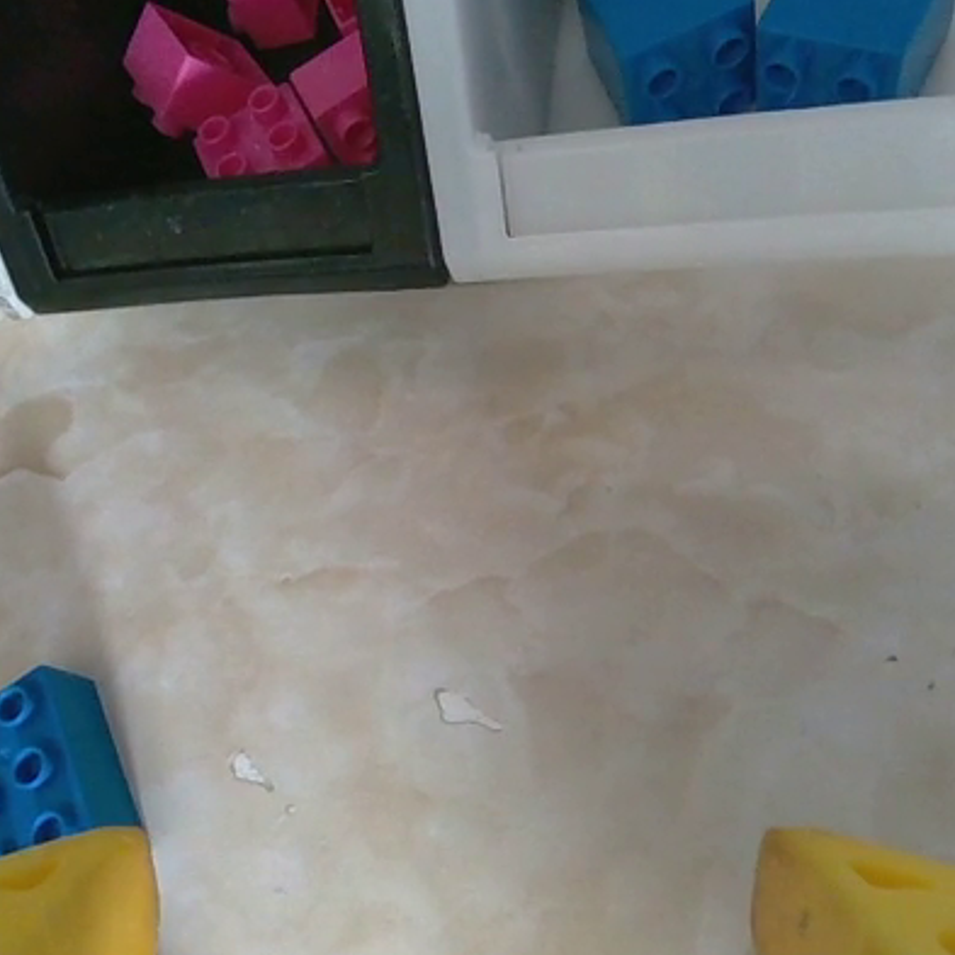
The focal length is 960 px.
### Which side border of the image, left or right, has more space between it and the blue brick @ x=37, y=773?
a. left
b. right
b.

### If this photo were flipped left-to-right, on which side would the white bin @ x=953, y=171 appear, left or right?
a. right
b. left
b.

